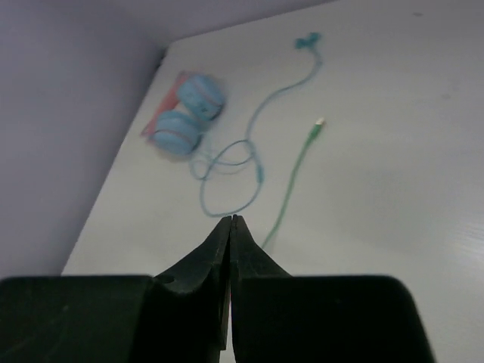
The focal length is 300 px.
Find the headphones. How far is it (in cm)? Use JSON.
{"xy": [175, 130], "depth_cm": 49.8}
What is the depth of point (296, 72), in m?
0.47
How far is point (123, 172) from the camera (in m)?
0.67
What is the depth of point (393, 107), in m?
0.36
